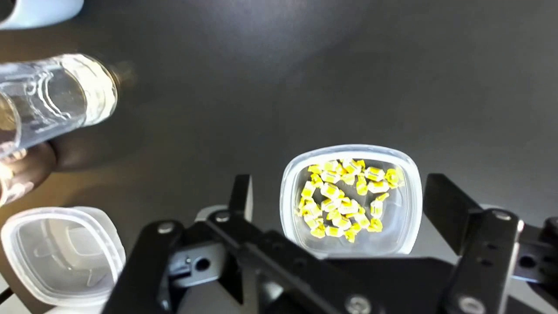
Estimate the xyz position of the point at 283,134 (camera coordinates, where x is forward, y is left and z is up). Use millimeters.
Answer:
(430, -3, 31)

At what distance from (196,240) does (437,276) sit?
7.7cm

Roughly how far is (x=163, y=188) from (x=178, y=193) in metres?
0.024

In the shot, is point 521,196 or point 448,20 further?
point 521,196

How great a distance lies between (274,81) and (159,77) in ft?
0.504

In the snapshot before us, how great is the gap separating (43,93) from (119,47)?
10.8 cm

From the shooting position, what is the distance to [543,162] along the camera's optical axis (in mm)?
404

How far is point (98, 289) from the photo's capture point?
50.4 cm

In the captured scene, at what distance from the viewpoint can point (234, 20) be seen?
388 mm

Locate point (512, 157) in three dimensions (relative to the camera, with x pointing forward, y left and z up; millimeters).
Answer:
(407, -293, 1)

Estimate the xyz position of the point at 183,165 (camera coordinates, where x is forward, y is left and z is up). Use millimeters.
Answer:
(463, 142, -10)

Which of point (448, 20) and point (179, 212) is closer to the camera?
point (448, 20)

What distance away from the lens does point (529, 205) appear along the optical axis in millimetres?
426

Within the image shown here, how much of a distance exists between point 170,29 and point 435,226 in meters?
0.381

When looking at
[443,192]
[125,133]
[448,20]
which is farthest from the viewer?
[125,133]

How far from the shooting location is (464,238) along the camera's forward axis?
0.127 metres

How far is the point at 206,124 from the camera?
43.7cm

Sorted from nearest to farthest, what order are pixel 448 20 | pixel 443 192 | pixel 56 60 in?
1. pixel 443 192
2. pixel 448 20
3. pixel 56 60

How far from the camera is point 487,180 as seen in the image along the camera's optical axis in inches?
16.55

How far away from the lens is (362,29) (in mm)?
374

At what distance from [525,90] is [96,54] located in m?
0.539

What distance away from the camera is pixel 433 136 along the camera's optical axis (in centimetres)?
40.7

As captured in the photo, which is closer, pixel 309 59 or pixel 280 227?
pixel 309 59
